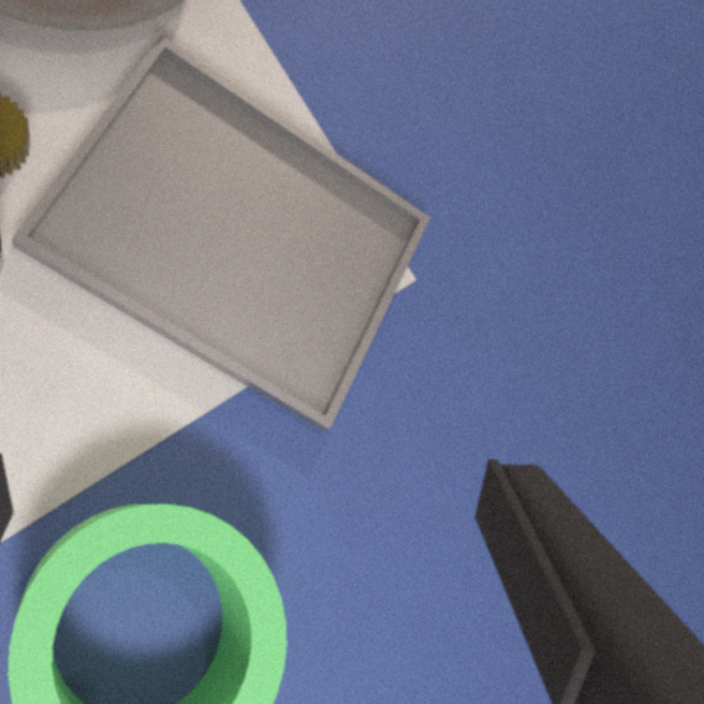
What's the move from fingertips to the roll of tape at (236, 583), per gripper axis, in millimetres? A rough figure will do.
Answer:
left 7 millimetres, down 141 millimetres, forward 108 millimetres
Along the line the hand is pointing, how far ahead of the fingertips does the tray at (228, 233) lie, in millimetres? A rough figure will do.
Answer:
252 millimetres
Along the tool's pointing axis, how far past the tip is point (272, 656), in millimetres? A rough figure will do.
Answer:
93 millimetres
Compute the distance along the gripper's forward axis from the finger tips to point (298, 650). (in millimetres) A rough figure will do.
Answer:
128 millimetres
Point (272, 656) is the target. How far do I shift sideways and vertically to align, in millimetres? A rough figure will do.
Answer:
right 7 millimetres, down 165 millimetres
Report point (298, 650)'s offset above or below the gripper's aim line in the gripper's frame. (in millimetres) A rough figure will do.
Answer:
down 208 millimetres
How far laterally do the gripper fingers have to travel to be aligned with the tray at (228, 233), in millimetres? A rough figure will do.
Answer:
left 13 millimetres
